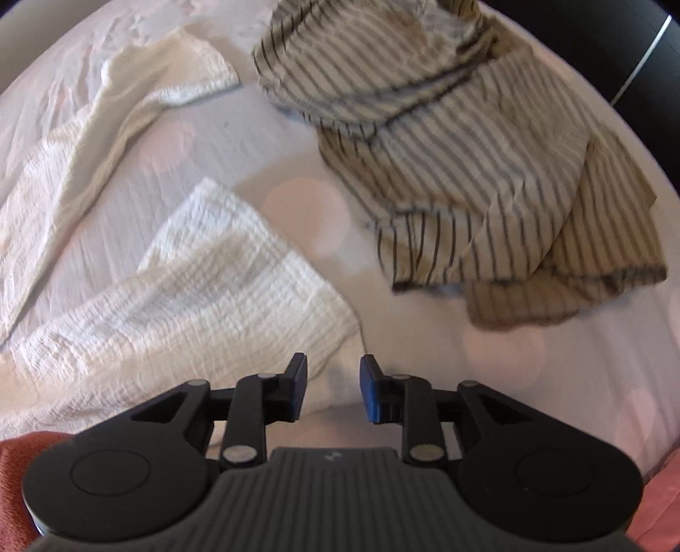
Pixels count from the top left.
What distance separates the point at x=94, y=116 from the camera? In centimeters, please. No need to be exact. Leave out the unit. 27
Can you see the crumpled beige striped shirt? Write 1 for yes and 0 for no. 1
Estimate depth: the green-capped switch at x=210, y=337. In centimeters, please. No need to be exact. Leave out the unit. Not visible
